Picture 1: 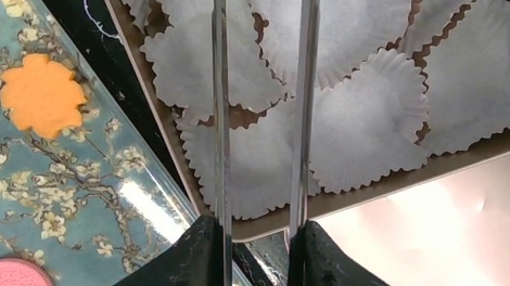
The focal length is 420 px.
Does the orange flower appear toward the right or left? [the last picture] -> left
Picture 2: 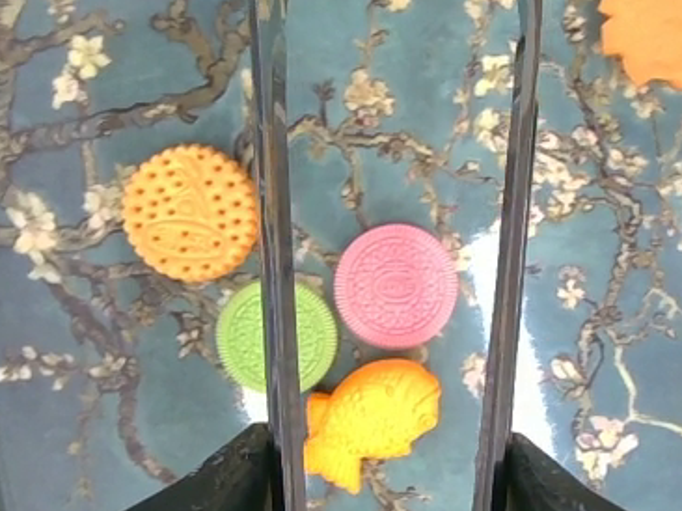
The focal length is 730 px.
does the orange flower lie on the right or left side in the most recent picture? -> right
